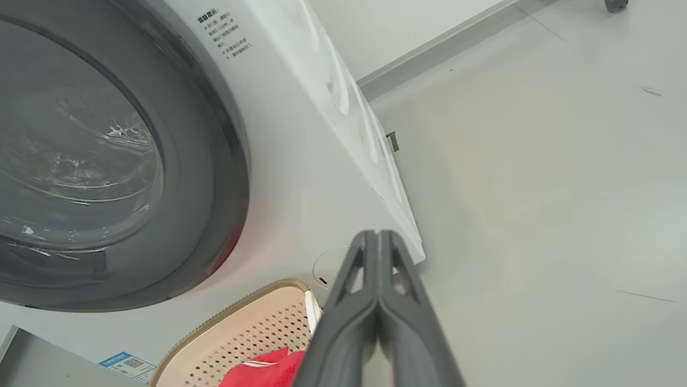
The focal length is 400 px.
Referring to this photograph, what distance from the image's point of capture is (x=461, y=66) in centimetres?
106.2

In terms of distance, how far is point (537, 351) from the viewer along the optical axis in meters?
0.474

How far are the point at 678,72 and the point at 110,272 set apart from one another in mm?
939

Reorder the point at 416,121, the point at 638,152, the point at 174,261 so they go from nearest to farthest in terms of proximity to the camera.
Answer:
the point at 174,261, the point at 638,152, the point at 416,121

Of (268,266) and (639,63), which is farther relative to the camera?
(639,63)

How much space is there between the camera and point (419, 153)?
2.935ft

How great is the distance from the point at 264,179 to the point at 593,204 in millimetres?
475

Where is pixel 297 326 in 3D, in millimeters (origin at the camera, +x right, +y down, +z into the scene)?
(-75, 209, 631)

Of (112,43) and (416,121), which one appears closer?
(112,43)

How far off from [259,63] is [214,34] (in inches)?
1.89

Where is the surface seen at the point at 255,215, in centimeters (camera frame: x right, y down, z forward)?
(-11.6, 2.6, 52.9)

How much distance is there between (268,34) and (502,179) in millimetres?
481

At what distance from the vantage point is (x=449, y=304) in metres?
0.587

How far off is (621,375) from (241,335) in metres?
0.510

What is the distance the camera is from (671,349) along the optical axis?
0.401 metres

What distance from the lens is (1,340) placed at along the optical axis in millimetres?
1143

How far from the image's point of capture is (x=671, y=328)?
41.6cm

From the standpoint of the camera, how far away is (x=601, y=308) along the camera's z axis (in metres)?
0.470

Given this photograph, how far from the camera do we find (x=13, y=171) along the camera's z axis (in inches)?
19.82

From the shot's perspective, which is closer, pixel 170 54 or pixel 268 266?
pixel 170 54

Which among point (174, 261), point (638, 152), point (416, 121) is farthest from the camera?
point (416, 121)

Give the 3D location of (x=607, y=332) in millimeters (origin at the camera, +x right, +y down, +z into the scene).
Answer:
(310, 162, 448)

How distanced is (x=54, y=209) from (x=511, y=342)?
62.2 cm
